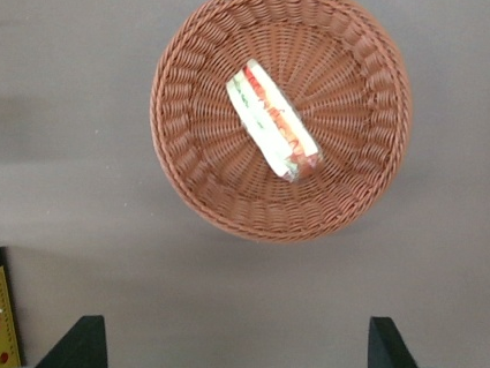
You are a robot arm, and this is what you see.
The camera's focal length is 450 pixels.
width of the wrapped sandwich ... 5.2 cm
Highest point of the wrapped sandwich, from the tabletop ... 12.8 cm
